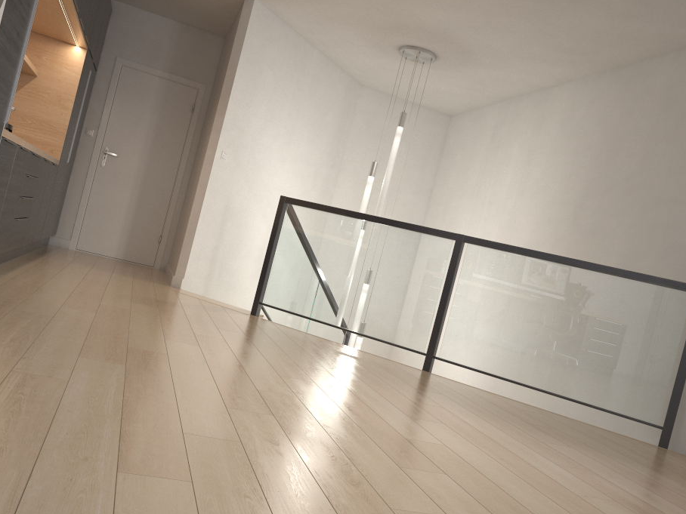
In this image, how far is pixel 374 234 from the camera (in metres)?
5.06

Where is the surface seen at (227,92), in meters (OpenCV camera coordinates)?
(-1.04, -1.48, 6.07)

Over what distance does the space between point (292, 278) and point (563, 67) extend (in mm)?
2968

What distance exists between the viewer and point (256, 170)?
663cm

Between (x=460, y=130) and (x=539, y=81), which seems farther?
(x=460, y=130)

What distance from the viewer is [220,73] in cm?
686

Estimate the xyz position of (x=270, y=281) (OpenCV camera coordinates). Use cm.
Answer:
(-58, 20, 542)

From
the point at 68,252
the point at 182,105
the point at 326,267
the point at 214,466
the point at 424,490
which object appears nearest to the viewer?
the point at 214,466

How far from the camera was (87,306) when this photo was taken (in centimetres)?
382

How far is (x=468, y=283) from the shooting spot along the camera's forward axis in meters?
4.68

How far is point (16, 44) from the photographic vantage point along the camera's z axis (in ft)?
11.0

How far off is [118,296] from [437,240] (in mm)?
2258

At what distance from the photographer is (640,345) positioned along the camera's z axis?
13.6 feet

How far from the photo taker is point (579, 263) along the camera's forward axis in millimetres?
4344

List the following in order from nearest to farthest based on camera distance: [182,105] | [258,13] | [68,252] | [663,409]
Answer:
[663,409], [258,13], [68,252], [182,105]

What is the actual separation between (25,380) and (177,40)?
6030mm

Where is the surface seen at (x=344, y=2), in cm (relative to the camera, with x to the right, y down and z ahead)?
(1, -212, 562)

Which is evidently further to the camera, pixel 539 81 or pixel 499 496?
pixel 539 81

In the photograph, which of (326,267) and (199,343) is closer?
(199,343)

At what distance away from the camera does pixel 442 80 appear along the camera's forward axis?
7.05 meters

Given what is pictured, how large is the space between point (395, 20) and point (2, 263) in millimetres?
3644

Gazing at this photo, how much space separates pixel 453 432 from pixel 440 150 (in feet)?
19.4

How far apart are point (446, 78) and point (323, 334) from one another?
2.92 meters
